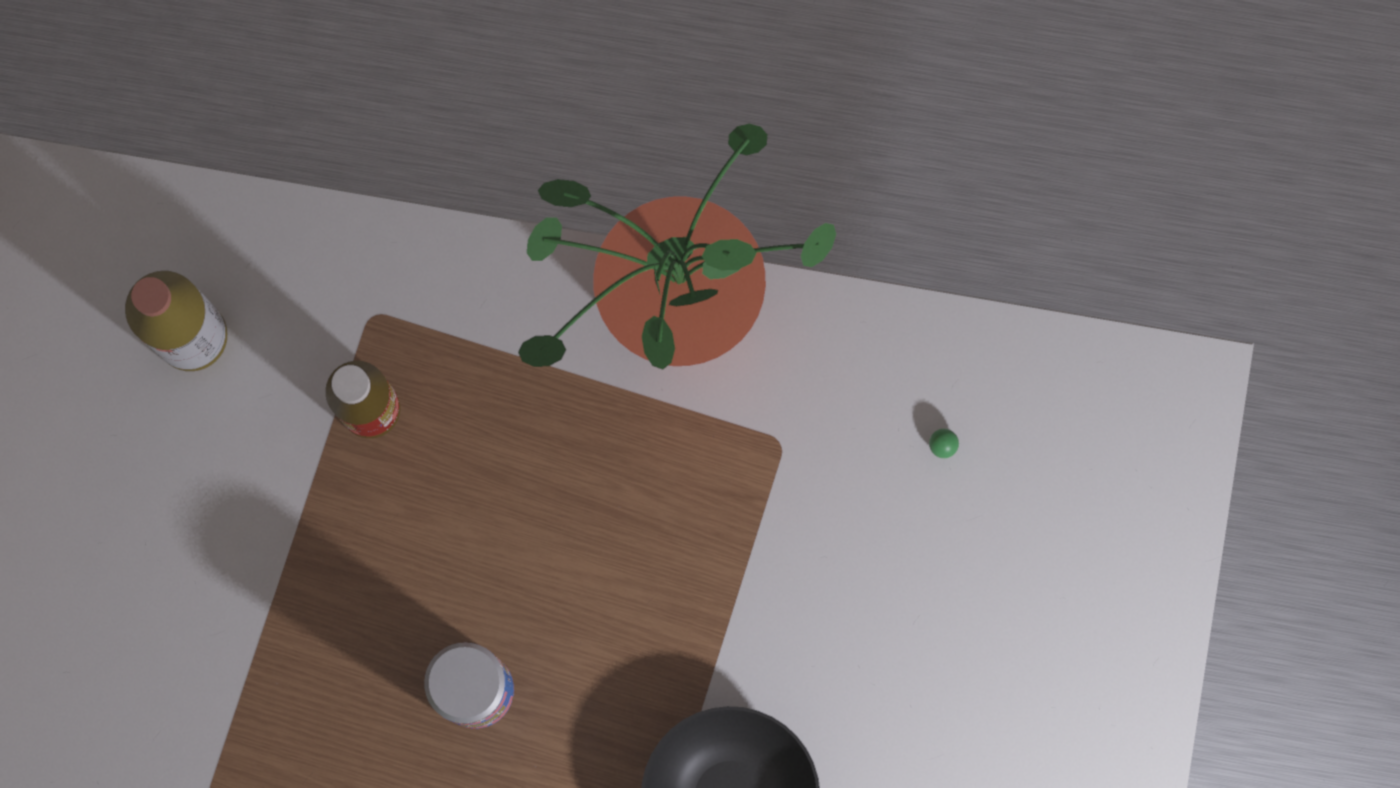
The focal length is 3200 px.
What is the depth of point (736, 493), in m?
2.772
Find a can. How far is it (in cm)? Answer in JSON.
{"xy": [469, 685], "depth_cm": 262.9}
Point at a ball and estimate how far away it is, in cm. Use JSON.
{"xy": [944, 443], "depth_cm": 275.1}
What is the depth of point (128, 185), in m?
2.816
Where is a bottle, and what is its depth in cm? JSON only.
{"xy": [362, 399], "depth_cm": 264.4}
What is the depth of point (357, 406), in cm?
265.7
